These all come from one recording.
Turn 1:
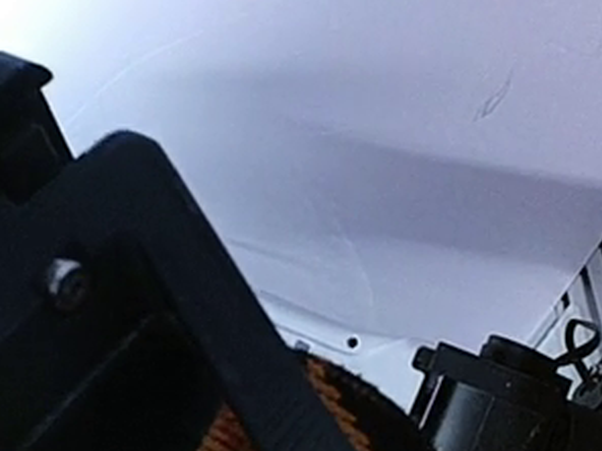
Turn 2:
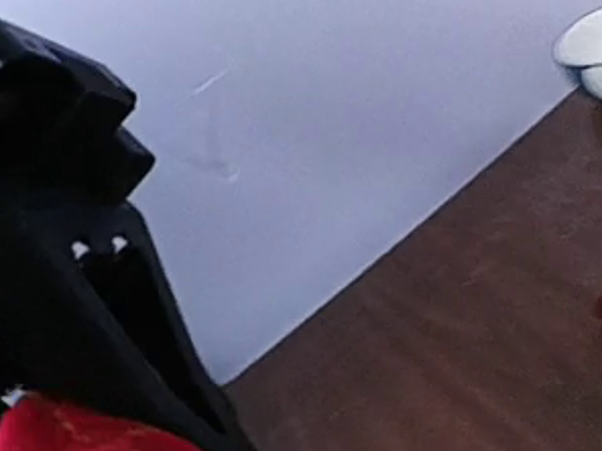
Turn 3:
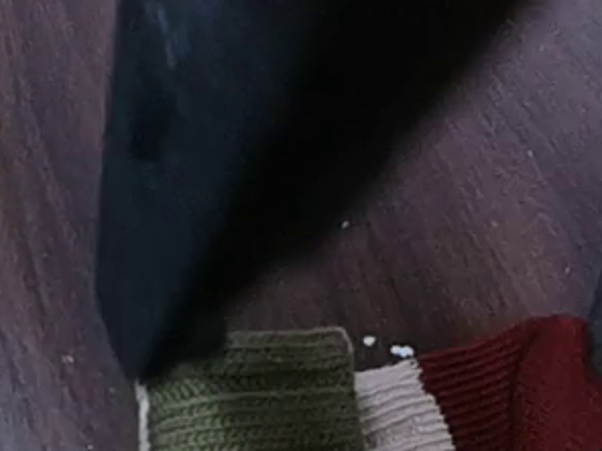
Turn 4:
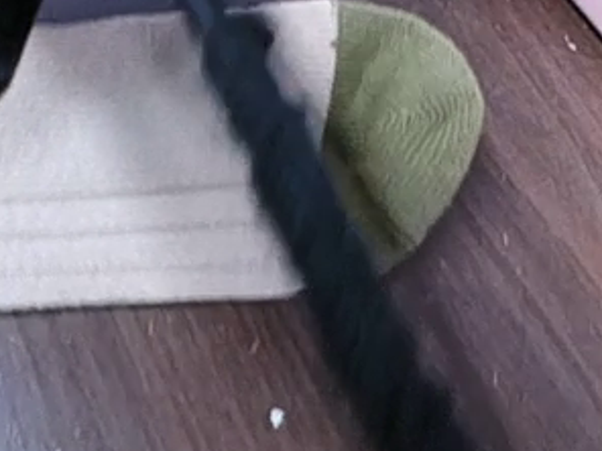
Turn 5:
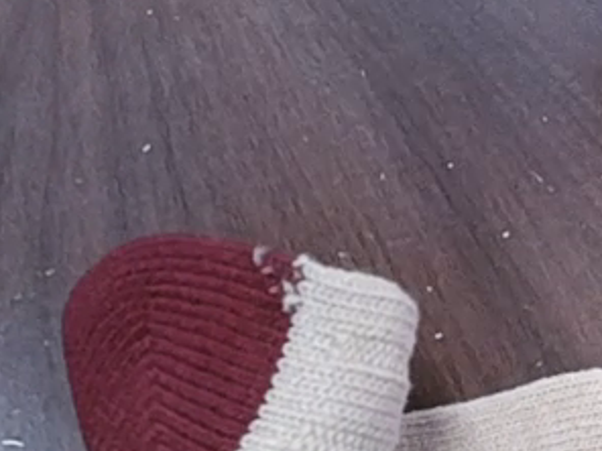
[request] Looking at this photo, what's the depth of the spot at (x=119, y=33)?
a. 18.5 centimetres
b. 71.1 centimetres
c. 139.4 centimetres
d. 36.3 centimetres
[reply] a. 18.5 centimetres
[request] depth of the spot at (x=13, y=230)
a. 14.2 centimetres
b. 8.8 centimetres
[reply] a. 14.2 centimetres
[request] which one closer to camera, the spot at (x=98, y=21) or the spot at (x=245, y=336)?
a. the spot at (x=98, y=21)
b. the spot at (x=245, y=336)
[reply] b. the spot at (x=245, y=336)
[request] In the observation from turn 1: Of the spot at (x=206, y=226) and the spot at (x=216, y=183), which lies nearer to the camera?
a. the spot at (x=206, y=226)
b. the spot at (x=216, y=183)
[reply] a. the spot at (x=206, y=226)
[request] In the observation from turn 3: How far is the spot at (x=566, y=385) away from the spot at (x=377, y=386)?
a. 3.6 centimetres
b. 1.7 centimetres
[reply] a. 3.6 centimetres
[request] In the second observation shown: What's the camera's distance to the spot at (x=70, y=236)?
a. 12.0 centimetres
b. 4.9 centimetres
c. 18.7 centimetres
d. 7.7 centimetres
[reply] a. 12.0 centimetres
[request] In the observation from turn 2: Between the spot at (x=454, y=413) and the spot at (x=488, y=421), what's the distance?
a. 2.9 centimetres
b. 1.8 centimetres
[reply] a. 2.9 centimetres
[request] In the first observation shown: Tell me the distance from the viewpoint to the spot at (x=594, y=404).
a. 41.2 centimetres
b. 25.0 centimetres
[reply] a. 41.2 centimetres
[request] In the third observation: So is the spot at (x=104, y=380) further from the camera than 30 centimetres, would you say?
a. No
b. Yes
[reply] a. No
